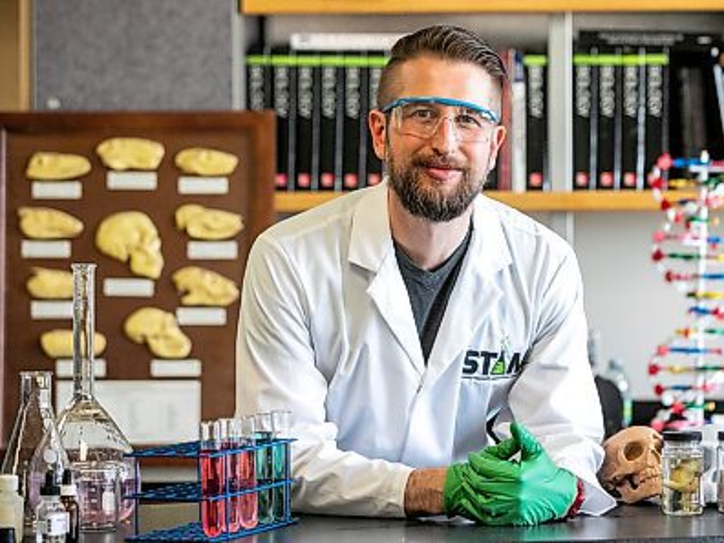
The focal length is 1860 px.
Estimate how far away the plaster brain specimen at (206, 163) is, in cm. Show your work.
Endpoints: (175, 157), (237, 166)
Physical span ≈ 14.3 cm
Apparent span = sqrt((237 - 175)^2 + (166 - 157)^2) = 63 px
Distance = focal length * physical span / apparent span = 1860 * 14.3 / 63 = 422.2 cm
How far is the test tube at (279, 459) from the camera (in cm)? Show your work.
Endpoints: (281, 410), (281, 520)
Physical span ≈ 14.4 cm
Apparent span = 520 - 410 = 110 px
Distance = focal length * physical span / apparent span = 1860 * 14.4 / 110 = 243.5 cm
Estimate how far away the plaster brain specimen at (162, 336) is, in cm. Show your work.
Endpoints: (130, 314), (190, 353)
Physical span ≈ 16.1 cm
Apparent span = sqrt((190 - 130)^2 + (353 - 314)^2) = 72 px
Distance = focal length * physical span / apparent span = 1860 * 16.1 / 72 = 415.9 cm
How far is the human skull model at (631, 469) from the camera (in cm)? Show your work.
Endpoints: (631, 426), (631, 504)
Physical span ≈ 11.1 cm
Apparent span = 504 - 426 = 78 px
Distance = focal length * physical span / apparent span = 1860 * 11.1 / 78 = 264.7 cm
